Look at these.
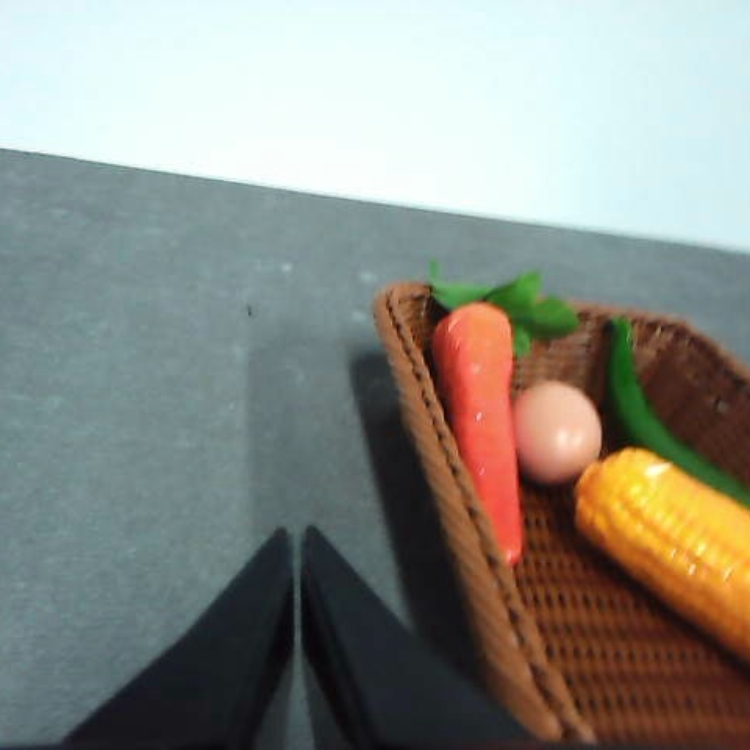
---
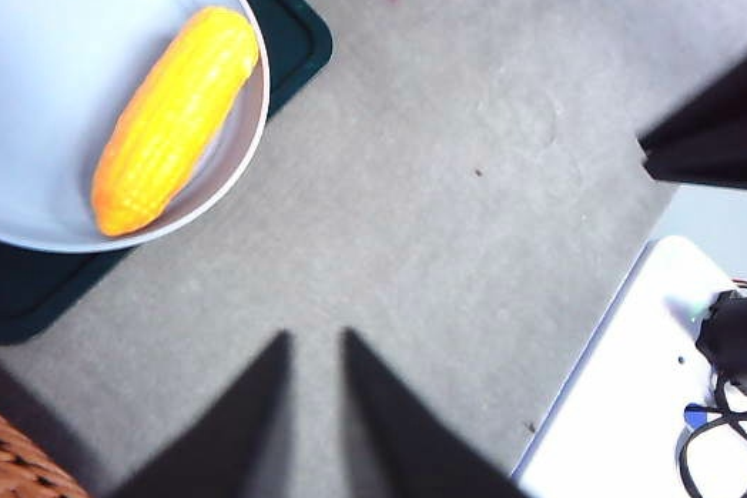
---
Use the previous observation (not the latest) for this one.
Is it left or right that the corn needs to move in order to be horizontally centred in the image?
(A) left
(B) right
A

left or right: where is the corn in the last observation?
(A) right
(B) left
B

